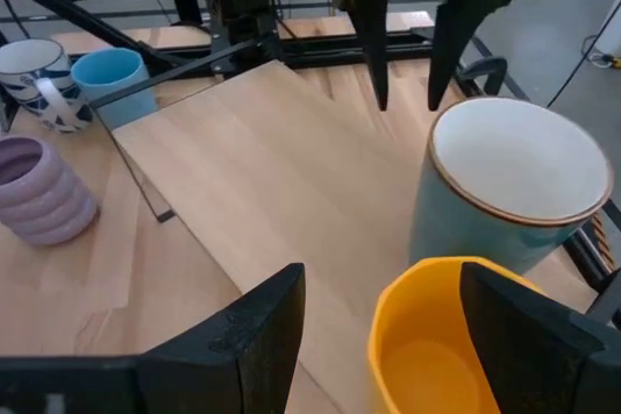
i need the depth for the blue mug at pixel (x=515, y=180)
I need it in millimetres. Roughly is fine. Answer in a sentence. That's 198 mm.
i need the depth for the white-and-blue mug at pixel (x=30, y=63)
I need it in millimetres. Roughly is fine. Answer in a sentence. That's 482 mm.
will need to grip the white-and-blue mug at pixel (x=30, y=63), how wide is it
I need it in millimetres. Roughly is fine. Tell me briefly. Somewhere near 72 mm.
